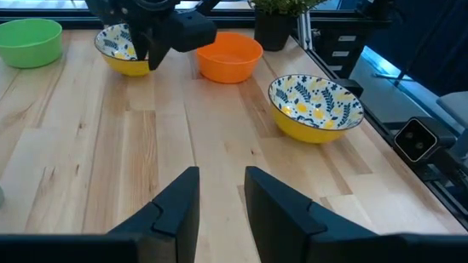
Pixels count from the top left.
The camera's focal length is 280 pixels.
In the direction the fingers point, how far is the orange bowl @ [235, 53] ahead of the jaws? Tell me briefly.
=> About 0.442 metres.
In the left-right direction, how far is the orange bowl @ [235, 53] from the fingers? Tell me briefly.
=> Looks like 0.057 metres right.
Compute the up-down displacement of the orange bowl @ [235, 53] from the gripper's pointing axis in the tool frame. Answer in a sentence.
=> The orange bowl @ [235, 53] is 0.020 metres up.
